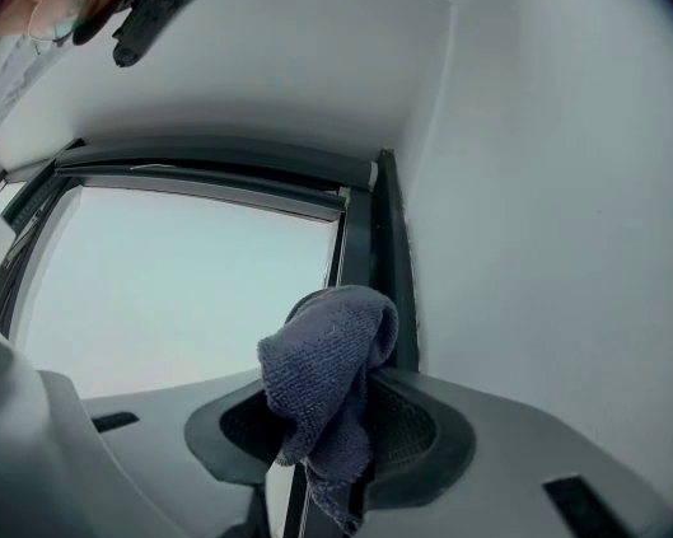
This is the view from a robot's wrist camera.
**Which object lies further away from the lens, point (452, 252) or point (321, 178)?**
point (321, 178)

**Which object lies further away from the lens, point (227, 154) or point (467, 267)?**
point (227, 154)

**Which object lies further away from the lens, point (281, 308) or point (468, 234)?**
point (281, 308)

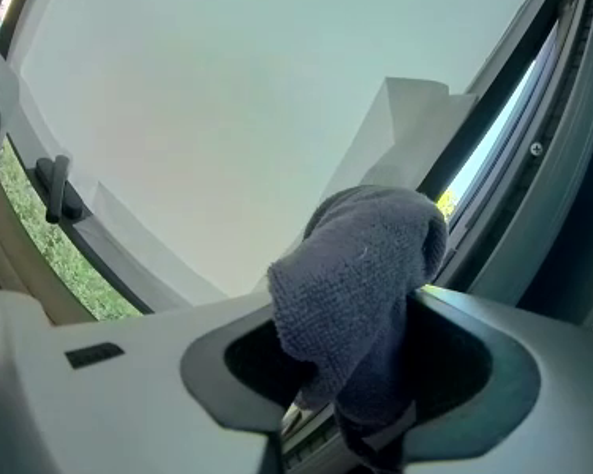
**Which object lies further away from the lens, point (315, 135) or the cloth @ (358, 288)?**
point (315, 135)

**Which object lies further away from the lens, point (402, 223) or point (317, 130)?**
point (317, 130)

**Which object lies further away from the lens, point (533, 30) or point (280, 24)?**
point (280, 24)

